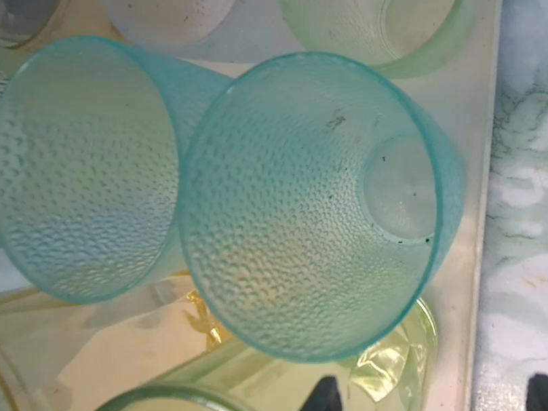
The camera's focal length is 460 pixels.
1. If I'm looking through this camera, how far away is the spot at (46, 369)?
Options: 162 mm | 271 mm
162 mm
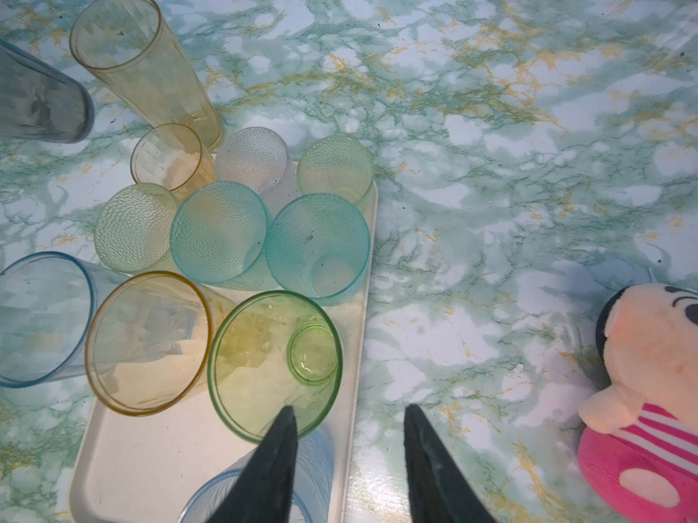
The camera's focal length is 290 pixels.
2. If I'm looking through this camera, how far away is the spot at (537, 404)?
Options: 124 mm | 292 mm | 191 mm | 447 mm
292 mm
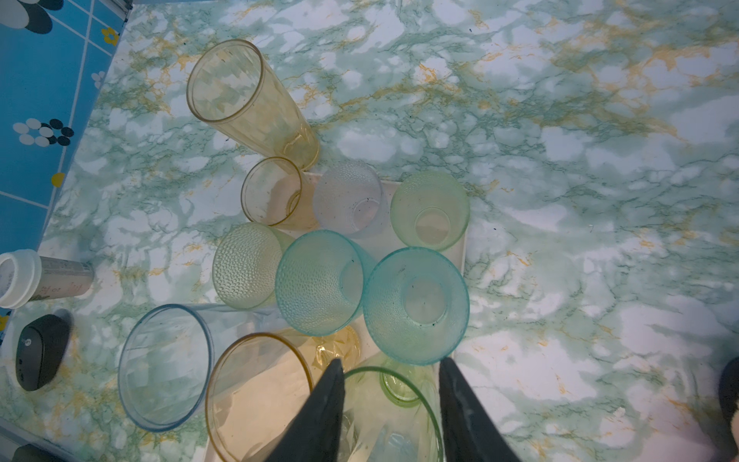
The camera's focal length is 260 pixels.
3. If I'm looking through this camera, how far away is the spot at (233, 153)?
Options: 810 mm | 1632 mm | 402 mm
402 mm
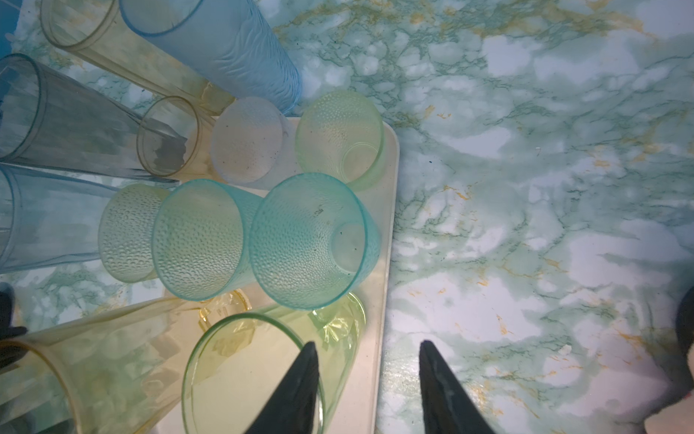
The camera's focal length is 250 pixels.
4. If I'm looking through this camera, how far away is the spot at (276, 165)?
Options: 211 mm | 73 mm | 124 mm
211 mm
